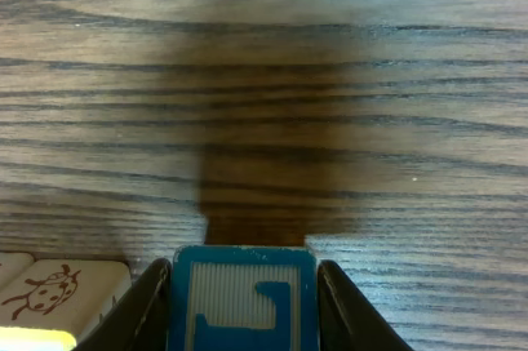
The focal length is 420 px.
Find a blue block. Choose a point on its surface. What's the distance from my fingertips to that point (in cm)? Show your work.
Where the fingertips would meet: at (241, 284), depth ~ 9.5 cm
Blue block: at (244, 306), depth ~ 8.5 cm
Ahead = object depth - fingertip depth = 8.5 - 9.5 = -1.0 cm
Right of the fingertips ~ 0.1 cm
Down from the fingertips ~ 0.1 cm
Distance = sqrt(ahead**2 + right**2 + down**2) = sqrt((-1.0)**2 + 0.1**2 + 0.1**2) = 1.0 cm
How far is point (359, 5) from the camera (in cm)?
9.9
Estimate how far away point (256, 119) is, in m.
0.11
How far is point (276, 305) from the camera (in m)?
0.09
